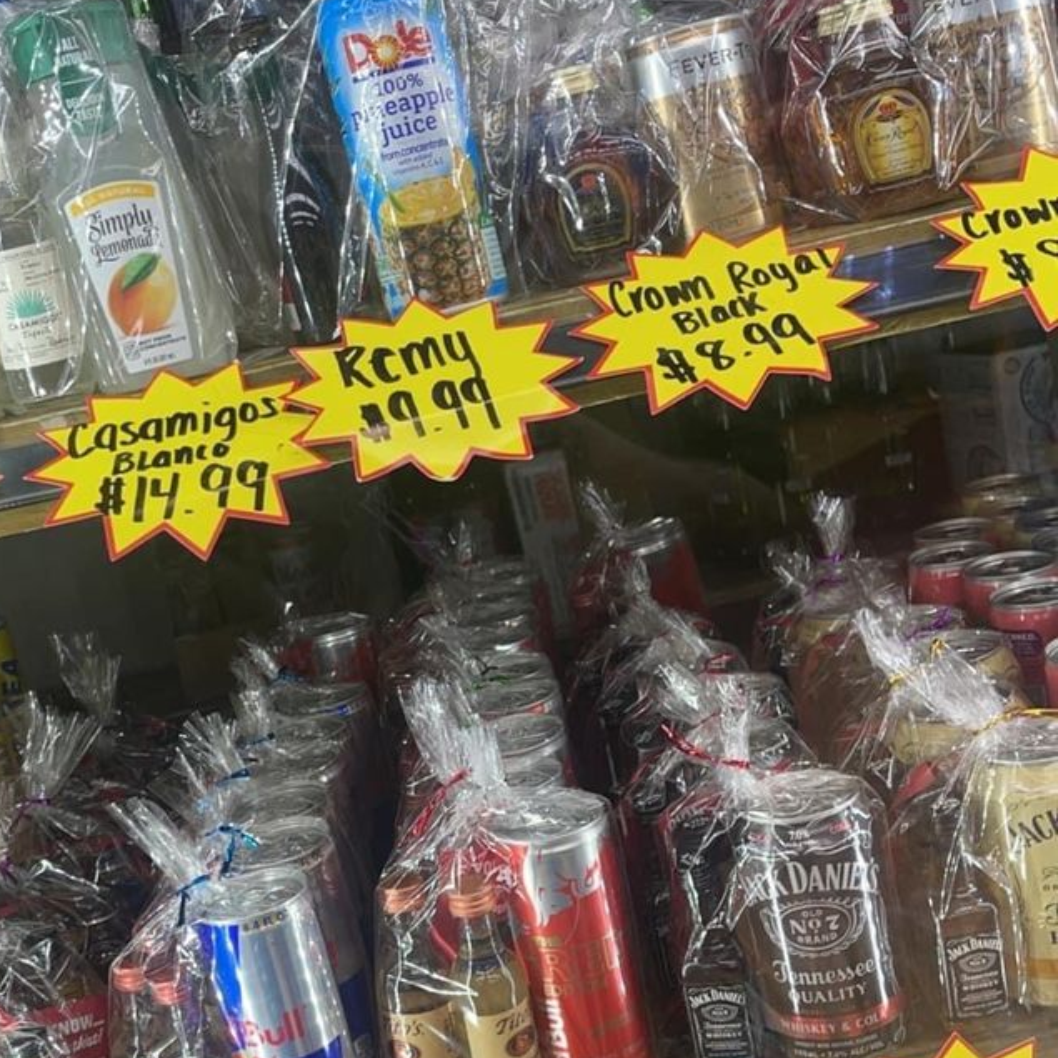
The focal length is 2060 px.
Prompt: Could you tell me the width of the simply lemonade bottle near (119,197)? Use cm.
Response: around 5.5 cm

Prompt: The blue and silver can near (410,139) to the red bull can near (287,1027), how far? Use cm.
Response: around 37.7 cm

Prompt: What distance is the blue and silver can near (410,139) from the camera at? Use cm.
Response: around 86.3 cm

Prompt: how far is it the simply lemonade bottle near (119,197) to the red soda can near (577,947)
Use cm.
Response: around 37.1 cm

Prompt: Need to know how long the simply lemonade bottle near (119,197) is before moving on. Use cm.
Response: around 16.4 cm

